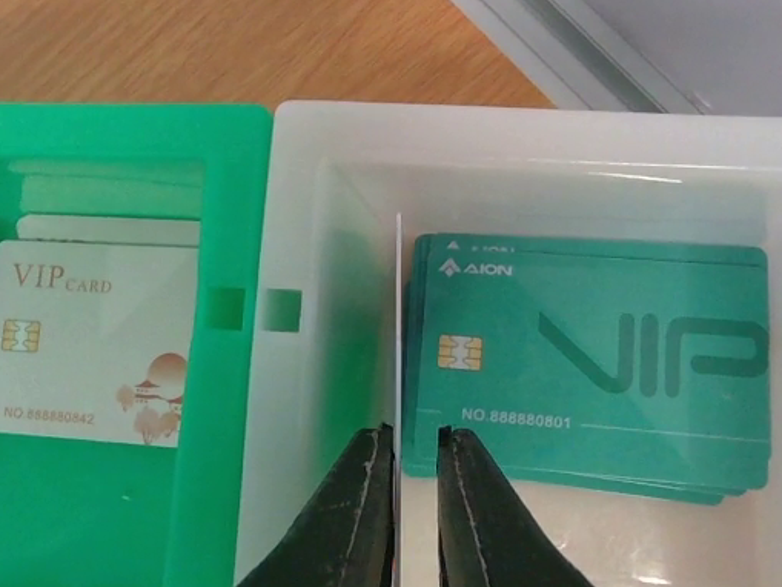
On the image's horizontal axis, does the green compartment tray near (51, 529) fall left or right of the teal VIP card? Left.
Down or up in the image: which way moves the gripper toward the green compartment tray near (51, 529)? Down.
On screen, relative to the green compartment tray near (51, 529), is the teal VIP card up or down? Up.
